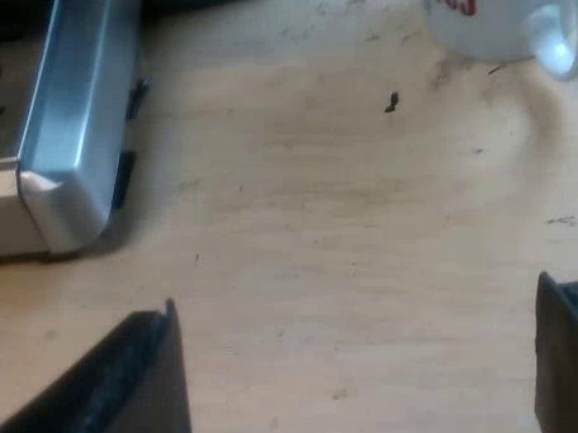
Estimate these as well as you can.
Query: Need the closer of the spot at column 328, row 280 and the spot at column 156, row 6 to the camera.
Result: The spot at column 328, row 280.
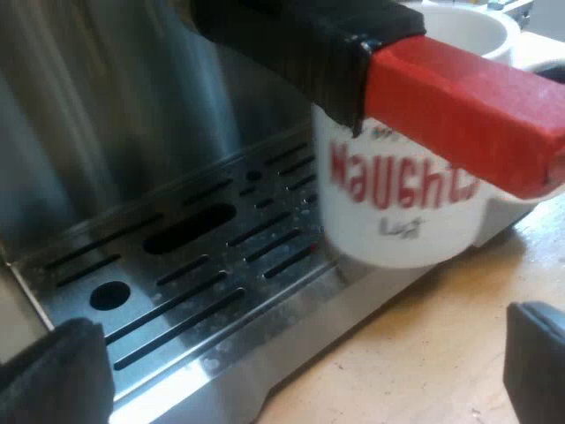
Query: Need the closer of the spot at column 478, row 306 and the espresso machine at pixel column 106, row 115 to the camera.
Result: The espresso machine at pixel column 106, row 115.
